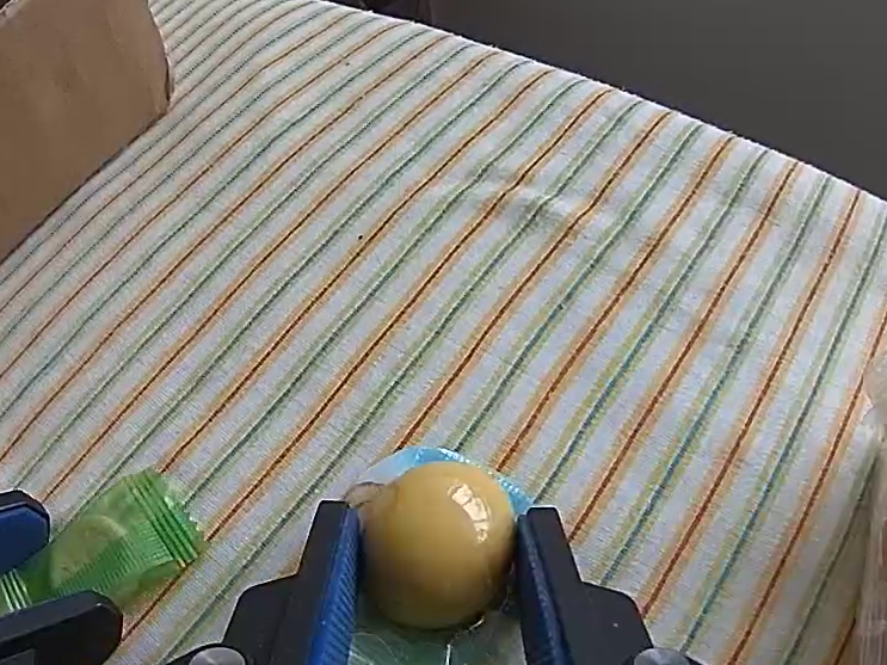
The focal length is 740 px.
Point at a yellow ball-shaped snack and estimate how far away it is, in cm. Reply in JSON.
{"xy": [437, 560], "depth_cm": 11.2}
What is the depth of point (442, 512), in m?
0.115
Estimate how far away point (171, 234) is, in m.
0.180
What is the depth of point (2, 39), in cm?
14.5
